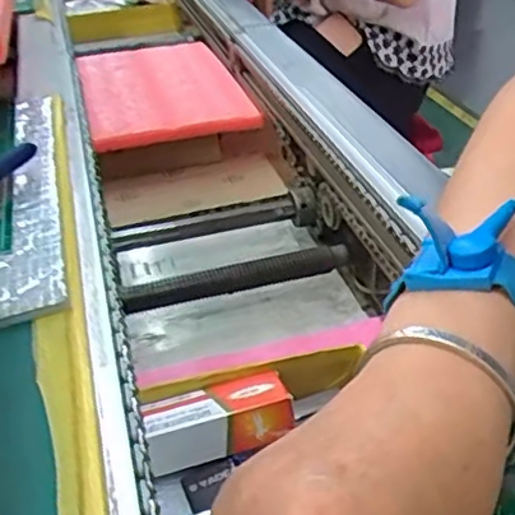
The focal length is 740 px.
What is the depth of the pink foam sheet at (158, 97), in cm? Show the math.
Edges: (92, 141), (262, 115)
Real size: about 19.2 cm
Apparent size = sqrt((262 - 92)^2 + (141 - 115)^2) = 172 px
Depth = focal length * real size / apparent size = 740 * 19.2 / 172 = 82.6 cm
